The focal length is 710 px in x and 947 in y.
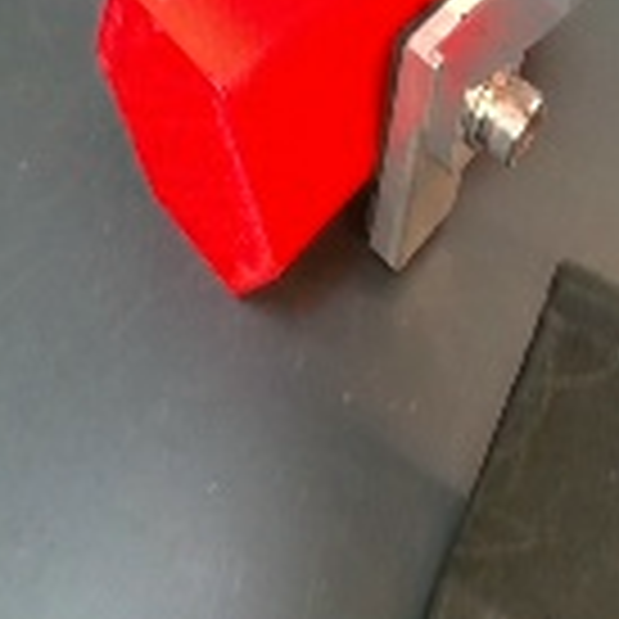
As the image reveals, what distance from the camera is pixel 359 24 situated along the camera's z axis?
121mm

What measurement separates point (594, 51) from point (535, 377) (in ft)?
0.30

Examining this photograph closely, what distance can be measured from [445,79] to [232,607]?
0.241 feet

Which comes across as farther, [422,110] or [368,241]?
[368,241]

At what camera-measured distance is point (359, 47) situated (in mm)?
123

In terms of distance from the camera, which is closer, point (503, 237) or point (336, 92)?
point (336, 92)

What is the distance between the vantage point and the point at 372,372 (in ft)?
0.44

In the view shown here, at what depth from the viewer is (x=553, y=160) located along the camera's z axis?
0.510ft

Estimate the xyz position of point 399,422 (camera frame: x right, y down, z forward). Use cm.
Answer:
(1.6, 1.5, 13.1)

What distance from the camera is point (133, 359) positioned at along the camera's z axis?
5.23 inches

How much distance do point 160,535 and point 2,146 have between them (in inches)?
2.96

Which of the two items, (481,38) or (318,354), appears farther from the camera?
(318,354)

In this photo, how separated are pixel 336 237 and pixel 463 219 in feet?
0.09

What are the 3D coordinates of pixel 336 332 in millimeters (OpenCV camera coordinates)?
(5, 3, 137)

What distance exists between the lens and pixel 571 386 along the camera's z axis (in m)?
0.10

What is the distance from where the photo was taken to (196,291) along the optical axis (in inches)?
5.47

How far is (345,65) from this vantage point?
122 millimetres

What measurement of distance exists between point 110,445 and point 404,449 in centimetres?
5.3

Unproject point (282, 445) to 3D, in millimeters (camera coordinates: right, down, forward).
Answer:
(-5, 18, 128)

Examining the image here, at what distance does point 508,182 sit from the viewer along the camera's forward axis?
0.500ft
